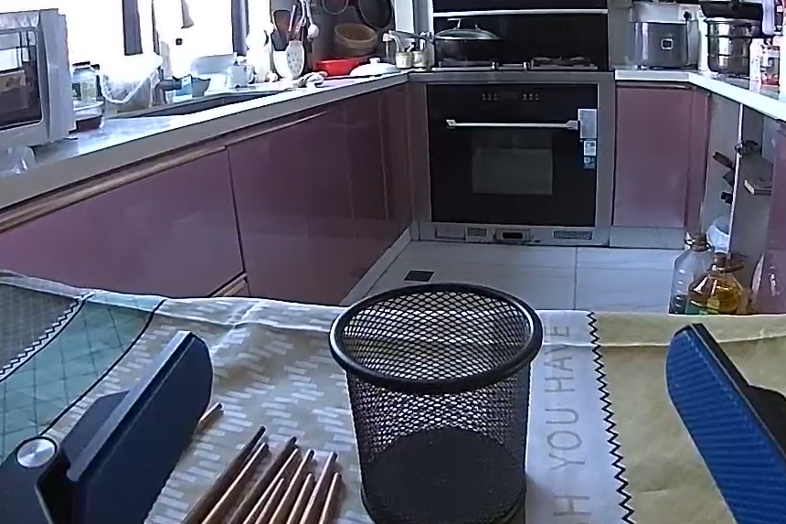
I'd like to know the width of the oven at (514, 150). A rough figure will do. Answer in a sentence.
For the oven at (514, 150), the width is 0.8 m.
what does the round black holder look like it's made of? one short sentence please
it looks like it's made of black metal mesh.
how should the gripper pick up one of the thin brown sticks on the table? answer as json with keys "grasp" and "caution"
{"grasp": "close the jaws gently across the middle of a single stick", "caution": "the sticks lie close together, so avoid grabbing or nudging the others"}
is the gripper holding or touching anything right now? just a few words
nothing, the jaws are open
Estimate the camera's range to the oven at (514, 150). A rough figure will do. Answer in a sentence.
Measured from the camera, the oven at (514, 150) is 2.5 m away.
